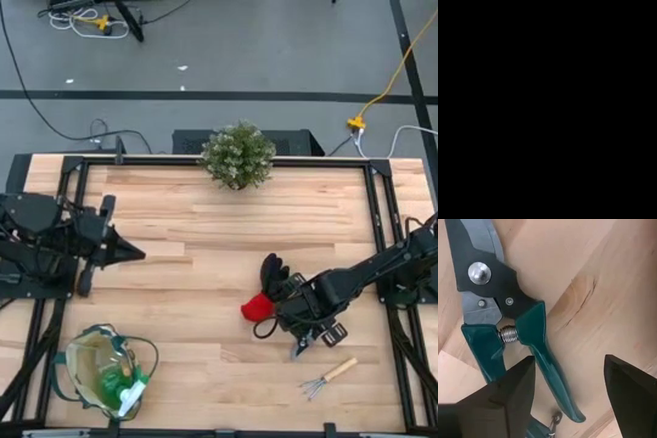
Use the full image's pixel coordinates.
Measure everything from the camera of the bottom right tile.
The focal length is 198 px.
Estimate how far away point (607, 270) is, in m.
0.12
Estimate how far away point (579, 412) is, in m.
0.15
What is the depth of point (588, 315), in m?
0.13
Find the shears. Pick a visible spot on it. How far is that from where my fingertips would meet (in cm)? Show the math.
Where the fingertips would meet: pixel (571, 363), depth ≈ 10.9 cm
Shears: pixel (502, 334), depth ≈ 11.5 cm
Forward = object depth − fingertip depth = 11.5 − 10.9 = 0.6 cm
Right of the fingertips ≈ -3.9 cm
Down from the fingertips ≈ -1.6 cm
Total distance = √(forward² + right² + down²) = √(0.6² + (-3.9)² + (-1.6)²) = 4.3 cm
